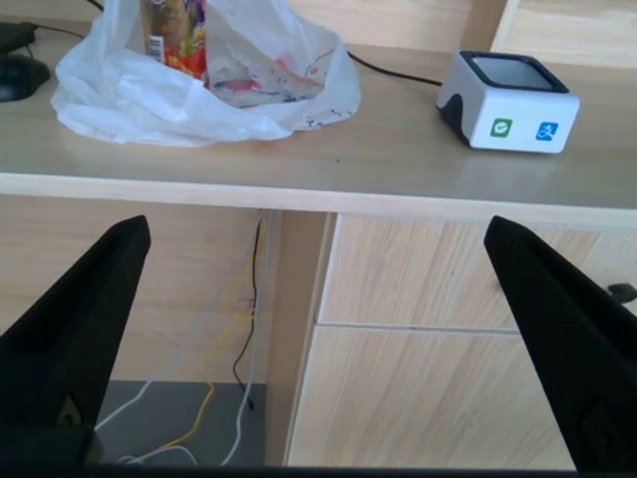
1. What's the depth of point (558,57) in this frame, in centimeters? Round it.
78 centimeters
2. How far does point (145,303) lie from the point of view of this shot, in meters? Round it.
0.97 meters
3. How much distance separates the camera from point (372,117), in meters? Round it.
0.44 meters
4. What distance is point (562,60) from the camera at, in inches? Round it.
31 inches
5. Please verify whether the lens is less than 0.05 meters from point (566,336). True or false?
false
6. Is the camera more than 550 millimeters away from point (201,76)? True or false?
false
